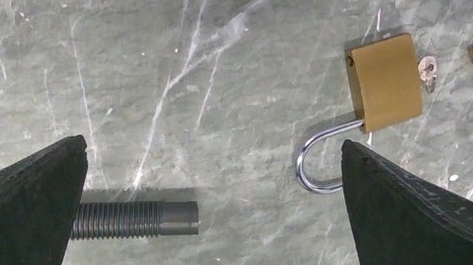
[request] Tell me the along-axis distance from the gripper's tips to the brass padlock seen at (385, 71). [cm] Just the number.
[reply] 14.1
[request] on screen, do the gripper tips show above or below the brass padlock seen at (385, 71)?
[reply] below
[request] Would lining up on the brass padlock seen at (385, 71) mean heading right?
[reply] yes
